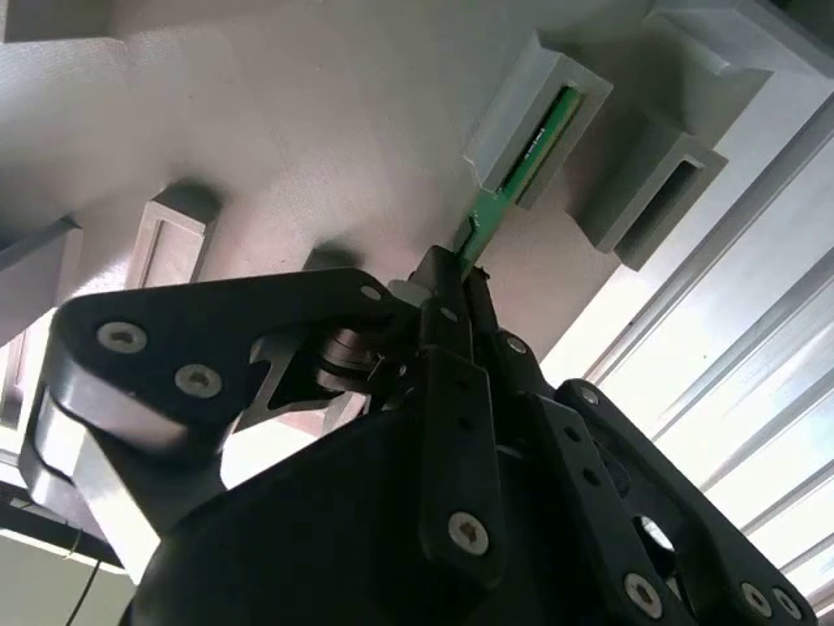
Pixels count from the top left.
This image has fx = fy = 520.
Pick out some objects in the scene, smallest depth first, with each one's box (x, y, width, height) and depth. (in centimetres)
gray slotted block: [652, 0, 182, 78], 10.6 cm
gray slotted block: [465, 35, 147, 172], 12.2 cm
gray slotted block: [577, 119, 149, 151], 12.7 cm
gray slotted block: [125, 181, 95, 109], 15.1 cm

